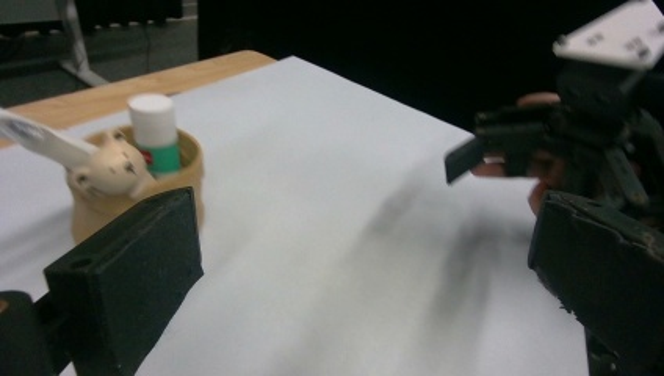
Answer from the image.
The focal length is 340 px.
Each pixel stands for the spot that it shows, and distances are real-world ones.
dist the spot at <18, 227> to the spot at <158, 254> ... 25.1 cm
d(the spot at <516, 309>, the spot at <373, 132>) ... 27.7 cm
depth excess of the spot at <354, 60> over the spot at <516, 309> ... 94.8 cm
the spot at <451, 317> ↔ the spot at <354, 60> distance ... 112.4 cm
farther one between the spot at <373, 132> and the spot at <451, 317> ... the spot at <373, 132>
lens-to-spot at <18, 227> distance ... 24.0 cm
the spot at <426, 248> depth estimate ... 32.1 cm
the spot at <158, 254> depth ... 7.3 cm
